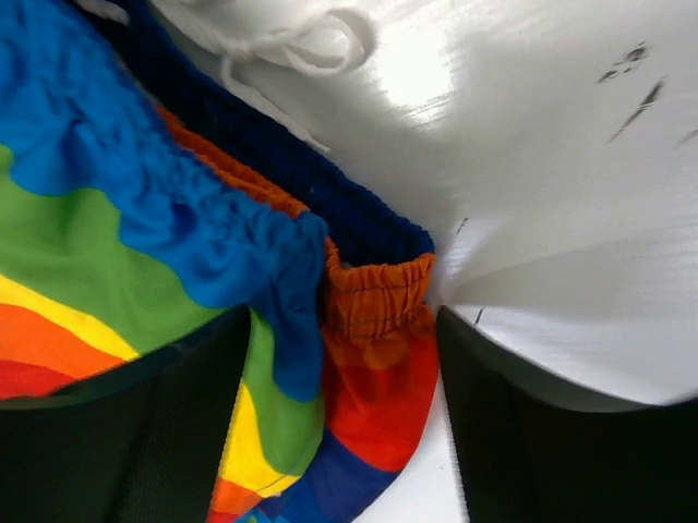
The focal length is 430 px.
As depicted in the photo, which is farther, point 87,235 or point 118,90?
point 87,235

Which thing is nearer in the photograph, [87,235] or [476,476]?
[476,476]

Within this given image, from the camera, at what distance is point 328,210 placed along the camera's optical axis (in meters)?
0.139

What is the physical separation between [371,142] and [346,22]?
3.5 cm

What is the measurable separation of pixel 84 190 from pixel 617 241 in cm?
16.4

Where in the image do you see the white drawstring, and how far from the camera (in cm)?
(296, 45), 13.1 cm

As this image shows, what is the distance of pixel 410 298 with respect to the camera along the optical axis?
0.431 ft

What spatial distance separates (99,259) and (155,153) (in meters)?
0.057

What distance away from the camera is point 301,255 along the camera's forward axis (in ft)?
0.379

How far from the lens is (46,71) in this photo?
0.117m

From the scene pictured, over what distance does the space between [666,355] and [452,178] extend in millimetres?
83

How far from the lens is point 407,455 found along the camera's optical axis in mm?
158

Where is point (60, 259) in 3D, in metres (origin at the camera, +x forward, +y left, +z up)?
(0.154, 0.109, -0.001)

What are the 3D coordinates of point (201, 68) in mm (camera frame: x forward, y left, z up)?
(144, 54, 65)

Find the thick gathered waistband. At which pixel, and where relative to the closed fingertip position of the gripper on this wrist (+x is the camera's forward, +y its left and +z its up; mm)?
(376,288), offset (-24, -11, 10)

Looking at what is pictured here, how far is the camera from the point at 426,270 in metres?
0.132

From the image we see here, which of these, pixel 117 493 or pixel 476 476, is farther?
pixel 476 476

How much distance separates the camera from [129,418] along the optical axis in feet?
0.234

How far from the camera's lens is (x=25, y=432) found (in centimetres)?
5.0
